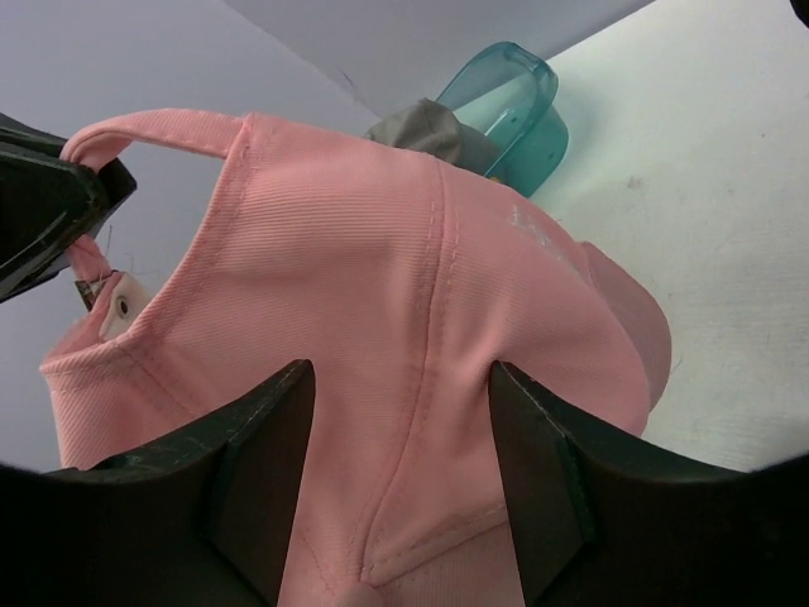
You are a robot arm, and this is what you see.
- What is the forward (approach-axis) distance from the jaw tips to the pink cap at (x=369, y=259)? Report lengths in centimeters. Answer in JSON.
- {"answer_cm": 2.2}
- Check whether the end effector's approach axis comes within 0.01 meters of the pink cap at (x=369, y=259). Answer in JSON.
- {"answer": false}
